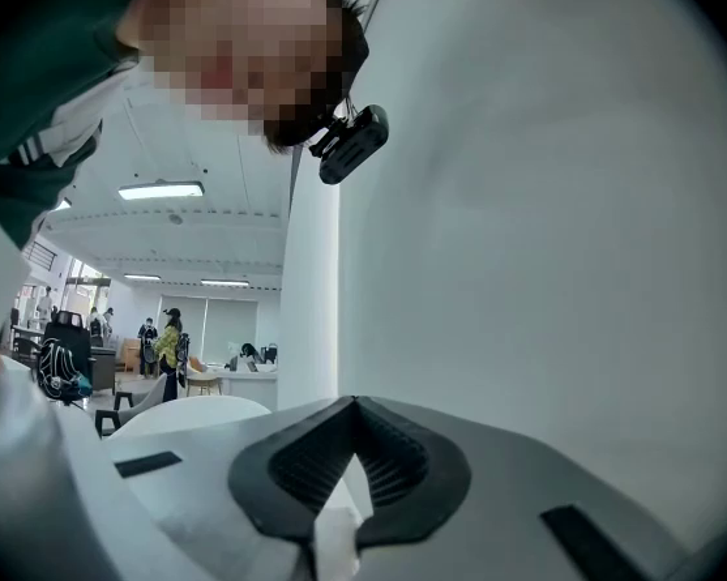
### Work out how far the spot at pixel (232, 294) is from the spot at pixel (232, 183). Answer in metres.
3.85 meters

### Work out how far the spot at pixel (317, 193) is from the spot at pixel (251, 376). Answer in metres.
1.12 meters

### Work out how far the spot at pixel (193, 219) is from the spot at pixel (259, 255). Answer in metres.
1.40 meters

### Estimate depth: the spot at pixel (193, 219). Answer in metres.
2.11 meters

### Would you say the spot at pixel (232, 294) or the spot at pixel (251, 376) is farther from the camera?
the spot at pixel (232, 294)

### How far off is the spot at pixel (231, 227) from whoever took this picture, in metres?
2.37 meters

